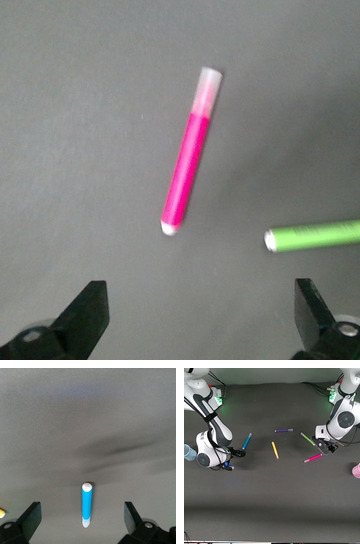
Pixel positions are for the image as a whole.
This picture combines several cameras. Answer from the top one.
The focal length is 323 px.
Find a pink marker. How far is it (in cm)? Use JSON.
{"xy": [186, 163], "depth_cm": 26.3}
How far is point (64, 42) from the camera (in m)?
0.242
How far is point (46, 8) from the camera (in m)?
0.236
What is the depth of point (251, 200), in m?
0.282
